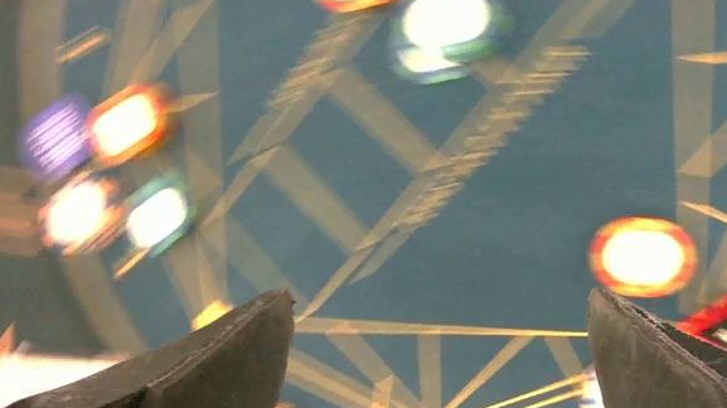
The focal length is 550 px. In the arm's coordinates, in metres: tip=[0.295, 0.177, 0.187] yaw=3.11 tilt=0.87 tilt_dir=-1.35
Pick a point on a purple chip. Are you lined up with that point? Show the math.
Purple chip: pixel (56, 146)
Where the gripper would land if it went straight down: (522, 286)
Error right in the picture ≈ -0.330 m
Error up in the picture ≈ 0.095 m
Picture right, in the arm's axes = (cos(yaw), sin(yaw)) = (cos(3.11), sin(3.11)) = (-1.000, 0.032)
Picture up, in the arm's axes = (-sin(yaw), cos(yaw)) = (-0.032, -1.000)
Move = error right · picture right + error up · picture up = -0.330 · (-1.000, 0.032) + 0.095 · (-0.032, -1.000) = (0.327, -0.106) m
Goal = tip + move = (0.295, 0.177) + (0.327, -0.106) = (0.622, 0.071) m
Length of the move = √(0.327² + (-0.106)²) = 0.344 m
Lined up (within 0.02 m)? 0.344 ≥ 0.02, so no
